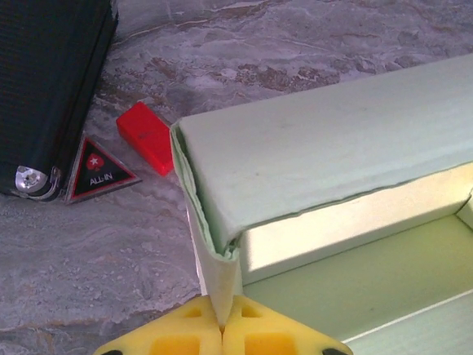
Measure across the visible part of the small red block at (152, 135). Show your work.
Physical size ~ 3.4 cm
Edge pixels: (137, 151), (164, 124)
Apparent size = sqrt((164 - 137)**2 + (151 - 124)**2) = 38 px
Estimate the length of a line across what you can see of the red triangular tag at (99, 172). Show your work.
Physical size ~ 5.2 cm
Edge pixels: (76, 201), (113, 156)
Apparent size = sqrt((113 - 76)**2 + (201 - 156)**2) = 58 px
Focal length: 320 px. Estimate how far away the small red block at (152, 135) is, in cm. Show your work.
Distance = focal length * physical size / apparent size = 320 * 3.4 / 38 = 28.6 cm
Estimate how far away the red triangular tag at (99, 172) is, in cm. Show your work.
Distance = focal length * physical size / apparent size = 320 * 5.2 / 58 = 28.7 cm
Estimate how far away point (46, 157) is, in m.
0.230
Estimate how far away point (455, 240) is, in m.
0.166
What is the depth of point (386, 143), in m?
0.076
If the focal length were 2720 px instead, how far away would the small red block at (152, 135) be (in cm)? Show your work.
Distance = focal length * physical size / apparent size = 2720 * 3.4 / 38 = 243.4 cm
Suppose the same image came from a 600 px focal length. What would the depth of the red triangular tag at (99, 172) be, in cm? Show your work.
Distance = focal length * physical size / apparent size = 600 * 5.2 / 58 = 53.8 cm
